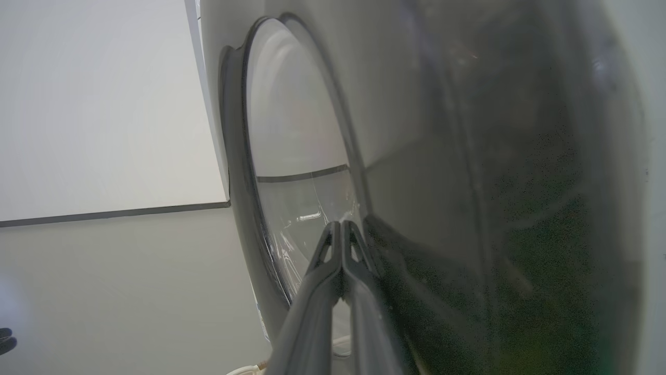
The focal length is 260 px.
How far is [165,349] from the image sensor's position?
0.610 meters

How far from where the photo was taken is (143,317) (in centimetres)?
71.4

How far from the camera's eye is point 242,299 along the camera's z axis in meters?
0.760

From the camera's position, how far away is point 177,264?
0.940 meters

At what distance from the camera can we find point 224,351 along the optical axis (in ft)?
1.954

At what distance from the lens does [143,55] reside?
1.008 m

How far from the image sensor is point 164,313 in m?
0.726

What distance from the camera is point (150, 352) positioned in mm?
602

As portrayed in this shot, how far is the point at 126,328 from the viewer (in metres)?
0.680
